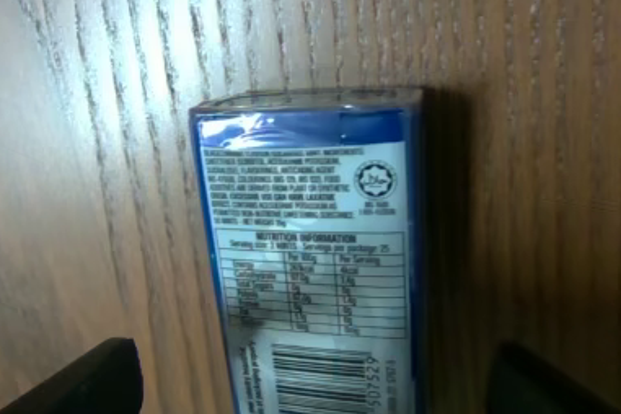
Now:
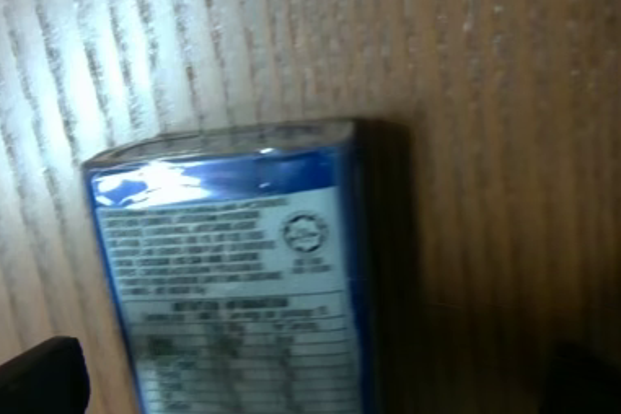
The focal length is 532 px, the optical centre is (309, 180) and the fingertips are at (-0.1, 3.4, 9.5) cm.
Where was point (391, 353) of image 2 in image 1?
[439, 299]
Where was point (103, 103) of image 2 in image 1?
[202, 61]
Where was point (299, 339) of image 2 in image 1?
[361, 272]
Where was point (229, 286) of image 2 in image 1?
[306, 221]
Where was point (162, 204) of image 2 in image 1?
[256, 147]
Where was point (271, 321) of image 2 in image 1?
[339, 254]
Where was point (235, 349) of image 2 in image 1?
[306, 276]
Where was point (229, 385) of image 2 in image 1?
[298, 307]
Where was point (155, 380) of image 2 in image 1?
[235, 298]
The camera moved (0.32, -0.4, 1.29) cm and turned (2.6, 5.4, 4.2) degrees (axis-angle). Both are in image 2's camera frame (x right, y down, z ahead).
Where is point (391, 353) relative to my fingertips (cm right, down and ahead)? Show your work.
Same point in image 1: (439, 299)
Lens distortion: small
With the camera's turn undone = (439, 299) rotated by (-2.6, -5.4, -4.2) degrees = (397, 314)
Parallax in y = 314 - 353 = -39 px
Pixels from centre = 314 - 180 = 134 px
Depth = (focal length * move down - pixels from centre * move ahead) / parallax = (532 * (-0.4) - 134 * 1.29) / (-39) = (-212.8 - 172.86) / (-39) = -385.66 / (-39) = 9.9 cm
Right of the camera = (x - centre x) * depth / focal length = (391 - 309) * 9.9 / 532 = 1.5 cm
Down from the camera = (y - centre y) * depth / focal length = (353 - 180) * 9.9 / 532 = 3.2 cm
From the fingertips = (right, down, depth) - fingertips = (1.5, 3.2, 9.9) - (-0.1, 3.4, 9.5) = (1.6, -0.2, 0.4) cm
Is that point where the fingertips would close? yes
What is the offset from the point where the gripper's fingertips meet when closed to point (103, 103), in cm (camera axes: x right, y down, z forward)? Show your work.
Same point in image 1: (202, 61)
Lens distortion: small
With the camera's turn undone = (202, 61) rotated by (-2.6, -5.4, -4.2) degrees = (142, 94)
Parallax in x = 142 - 103 = 39 px
Pixels from centre = 142 - 309 = -167 px
Depth = (focal length * move right - pixels from centre * move ahead) / parallax = (532 * 0.32 - (-167) * 1.29) / 39 = (170.24 - (-215.43)) / 39 = 385.67 / 39 = 9.9 cm
Right of the camera = (x - centre x) * depth / focal length = (103 - 309) * 9.9 / 532 = -3.8 cm
Down from the camera = (y - centre y) * depth / focal length = (103 - 180) * 9.9 / 532 = -1.4 cm
From the fingertips = (right, down, depth) - fingertips = (-3.8, -1.4, 9.9) - (-0.1, 3.4, 9.5) = (-3.7, -4.8, 0.4) cm
Is that point where the fingertips would close? no
